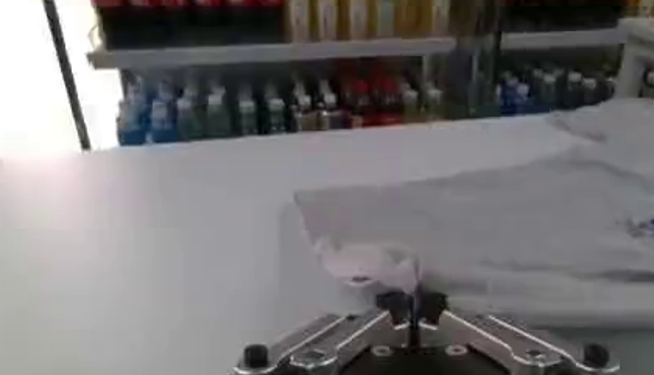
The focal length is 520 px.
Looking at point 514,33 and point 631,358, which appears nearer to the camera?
point 631,358

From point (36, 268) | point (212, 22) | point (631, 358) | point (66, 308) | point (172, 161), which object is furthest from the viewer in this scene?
point (212, 22)

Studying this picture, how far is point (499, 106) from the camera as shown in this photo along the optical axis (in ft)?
4.641

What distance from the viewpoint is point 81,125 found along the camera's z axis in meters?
1.201

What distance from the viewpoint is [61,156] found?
55.4cm

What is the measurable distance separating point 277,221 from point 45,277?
0.165 m

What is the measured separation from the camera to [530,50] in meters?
1.552

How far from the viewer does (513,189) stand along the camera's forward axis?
16.91 inches

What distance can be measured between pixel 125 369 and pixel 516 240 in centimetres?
26.2

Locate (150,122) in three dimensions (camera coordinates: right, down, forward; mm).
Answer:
(-440, -165, 1340)

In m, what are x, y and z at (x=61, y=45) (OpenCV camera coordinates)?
(-0.552, -0.297, 1.124)

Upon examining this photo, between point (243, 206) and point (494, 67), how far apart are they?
3.264 ft

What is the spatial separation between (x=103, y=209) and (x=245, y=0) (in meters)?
0.891

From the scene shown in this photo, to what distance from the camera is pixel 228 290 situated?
0.352m

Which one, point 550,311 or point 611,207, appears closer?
point 550,311

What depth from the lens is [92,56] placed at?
4.029 feet

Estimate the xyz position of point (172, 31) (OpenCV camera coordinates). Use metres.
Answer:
(-0.364, -0.370, 1.250)

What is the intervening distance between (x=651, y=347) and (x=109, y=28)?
4.136 feet

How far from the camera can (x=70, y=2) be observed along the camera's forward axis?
1645mm

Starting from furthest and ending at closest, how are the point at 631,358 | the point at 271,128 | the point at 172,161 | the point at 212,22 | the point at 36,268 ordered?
the point at 271,128
the point at 212,22
the point at 172,161
the point at 36,268
the point at 631,358

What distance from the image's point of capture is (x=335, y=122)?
1.358 m

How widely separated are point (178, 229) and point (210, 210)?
33mm

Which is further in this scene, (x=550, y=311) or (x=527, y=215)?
(x=527, y=215)
